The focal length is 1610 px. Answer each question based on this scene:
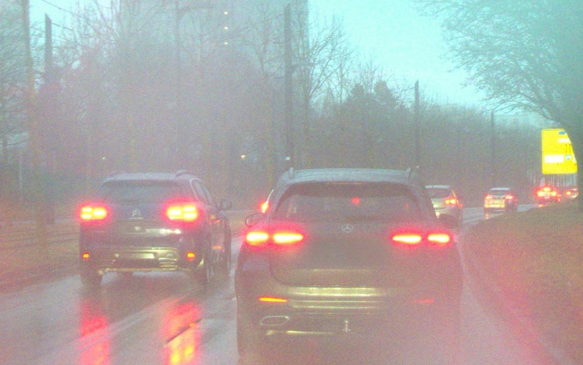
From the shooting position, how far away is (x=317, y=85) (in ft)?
40.3

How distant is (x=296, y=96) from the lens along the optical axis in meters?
12.3

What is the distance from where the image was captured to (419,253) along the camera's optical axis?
1224cm

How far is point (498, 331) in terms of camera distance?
479 inches

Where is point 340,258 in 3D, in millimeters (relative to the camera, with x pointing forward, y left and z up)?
(12293, -374, -577)

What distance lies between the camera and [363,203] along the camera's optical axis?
12317 mm

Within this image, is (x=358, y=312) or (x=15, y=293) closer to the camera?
(x=358, y=312)

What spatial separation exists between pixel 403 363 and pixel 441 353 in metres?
0.30

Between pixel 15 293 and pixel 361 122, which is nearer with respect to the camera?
pixel 361 122

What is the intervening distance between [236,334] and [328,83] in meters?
2.03

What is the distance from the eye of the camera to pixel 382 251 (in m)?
12.3

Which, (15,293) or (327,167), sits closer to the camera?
(327,167)

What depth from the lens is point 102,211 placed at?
2214cm

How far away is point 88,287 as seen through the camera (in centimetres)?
2220

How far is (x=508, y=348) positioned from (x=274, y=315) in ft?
5.92

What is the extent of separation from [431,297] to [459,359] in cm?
52

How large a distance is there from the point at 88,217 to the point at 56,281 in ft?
3.21

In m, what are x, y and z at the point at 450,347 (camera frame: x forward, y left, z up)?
(12.20, -1.21, -1.25)

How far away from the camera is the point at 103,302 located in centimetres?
2223

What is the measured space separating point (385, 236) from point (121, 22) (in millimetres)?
26836

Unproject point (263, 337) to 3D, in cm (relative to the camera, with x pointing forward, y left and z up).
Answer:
(1224, 21, -117)
